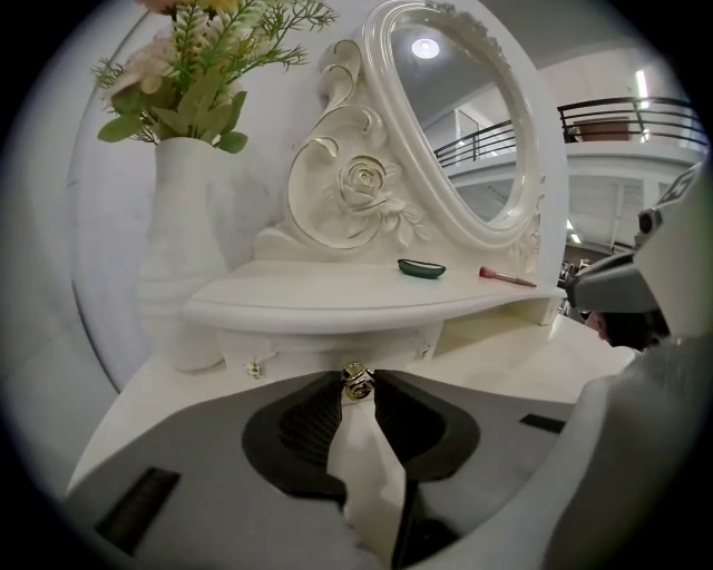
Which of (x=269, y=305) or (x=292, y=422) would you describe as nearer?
(x=292, y=422)

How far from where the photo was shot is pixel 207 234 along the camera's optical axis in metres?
0.116

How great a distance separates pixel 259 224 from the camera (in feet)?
0.621

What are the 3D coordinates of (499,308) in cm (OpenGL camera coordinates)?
(36.7, -6.3, -35.4)

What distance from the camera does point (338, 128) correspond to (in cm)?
15.6

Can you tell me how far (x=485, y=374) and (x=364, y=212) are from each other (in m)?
0.245

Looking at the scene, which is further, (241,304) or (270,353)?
(270,353)

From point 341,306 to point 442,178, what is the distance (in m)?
0.238

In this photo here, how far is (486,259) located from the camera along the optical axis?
0.288 m

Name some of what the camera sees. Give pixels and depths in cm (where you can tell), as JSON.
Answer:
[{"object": "flower vase", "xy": [184, 256]}, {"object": "gold drawer knob", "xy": [357, 381], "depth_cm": 9.9}, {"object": "raised shelf", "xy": [334, 297], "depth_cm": 9.1}]

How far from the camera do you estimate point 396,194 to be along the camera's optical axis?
20.3 cm

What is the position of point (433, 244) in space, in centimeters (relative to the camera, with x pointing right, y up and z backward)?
(12.0, 6.3, -24.4)

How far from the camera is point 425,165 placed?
18.7 centimetres

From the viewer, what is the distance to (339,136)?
16.1 centimetres

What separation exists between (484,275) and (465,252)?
53 mm

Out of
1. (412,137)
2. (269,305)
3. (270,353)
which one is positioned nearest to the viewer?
(269,305)

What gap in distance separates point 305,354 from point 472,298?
13.2 centimetres

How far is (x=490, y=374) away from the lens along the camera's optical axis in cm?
15.9
